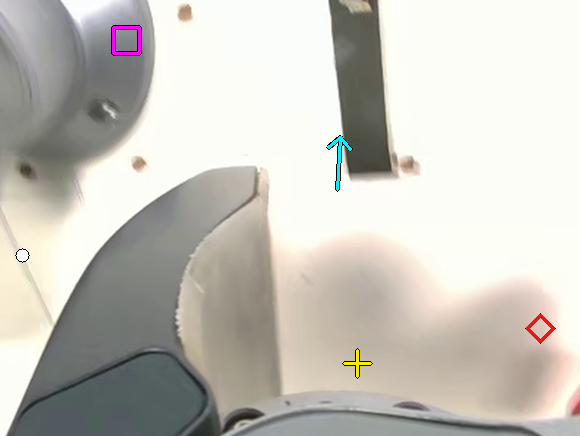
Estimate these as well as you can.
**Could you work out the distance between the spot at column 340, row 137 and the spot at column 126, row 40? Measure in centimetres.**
Approx. 9.0 cm

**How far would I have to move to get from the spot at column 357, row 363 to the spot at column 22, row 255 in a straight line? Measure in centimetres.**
Approx. 18.5 cm

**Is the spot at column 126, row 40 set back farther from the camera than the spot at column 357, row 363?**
No

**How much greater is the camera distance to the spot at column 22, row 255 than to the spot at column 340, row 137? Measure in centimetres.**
Approx. 6.2 cm

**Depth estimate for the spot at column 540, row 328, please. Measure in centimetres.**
Approx. 25.9 cm

